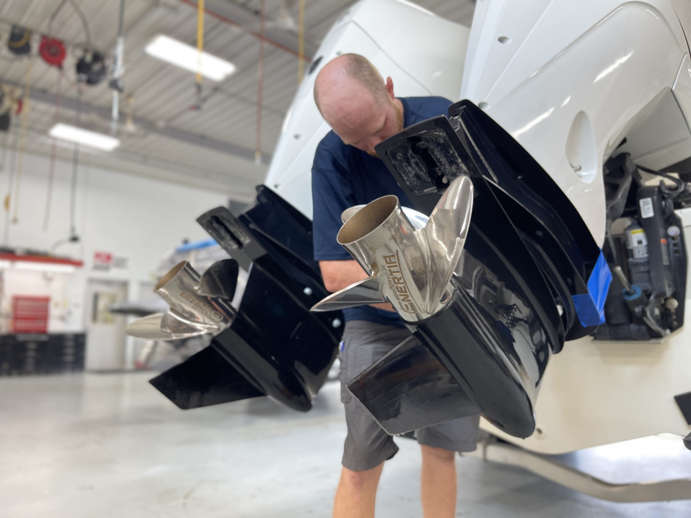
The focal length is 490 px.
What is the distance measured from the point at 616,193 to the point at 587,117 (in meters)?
0.31

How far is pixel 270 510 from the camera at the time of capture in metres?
1.92

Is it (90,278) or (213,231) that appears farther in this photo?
(90,278)

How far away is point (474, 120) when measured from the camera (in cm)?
89

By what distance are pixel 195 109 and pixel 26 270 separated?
23.1 ft

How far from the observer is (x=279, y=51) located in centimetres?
710

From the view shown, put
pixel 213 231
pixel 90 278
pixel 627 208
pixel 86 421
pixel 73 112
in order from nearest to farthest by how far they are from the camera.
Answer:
pixel 627 208, pixel 213 231, pixel 86 421, pixel 73 112, pixel 90 278

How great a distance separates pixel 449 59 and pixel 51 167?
11.1 metres

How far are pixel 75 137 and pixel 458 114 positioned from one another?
8679 mm

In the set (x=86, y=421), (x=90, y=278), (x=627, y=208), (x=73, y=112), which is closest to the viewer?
(x=627, y=208)

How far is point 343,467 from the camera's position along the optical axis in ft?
3.83

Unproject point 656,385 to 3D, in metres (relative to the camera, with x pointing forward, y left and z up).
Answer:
(1.23, -0.78, -0.32)

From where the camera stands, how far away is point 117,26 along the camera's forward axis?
655cm

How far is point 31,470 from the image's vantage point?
2.51m

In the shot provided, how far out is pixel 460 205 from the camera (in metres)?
0.75

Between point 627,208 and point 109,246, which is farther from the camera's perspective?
point 109,246

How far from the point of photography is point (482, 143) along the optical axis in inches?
35.3

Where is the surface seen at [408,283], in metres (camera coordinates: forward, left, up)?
(0.75, -0.10, -0.04)

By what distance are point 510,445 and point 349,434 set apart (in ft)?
3.83

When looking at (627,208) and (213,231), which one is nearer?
(627,208)

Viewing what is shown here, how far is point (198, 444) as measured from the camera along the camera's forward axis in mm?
3227

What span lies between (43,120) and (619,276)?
34.7 feet

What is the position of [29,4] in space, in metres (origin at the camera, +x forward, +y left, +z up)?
(6.11, 3.93, 3.17)
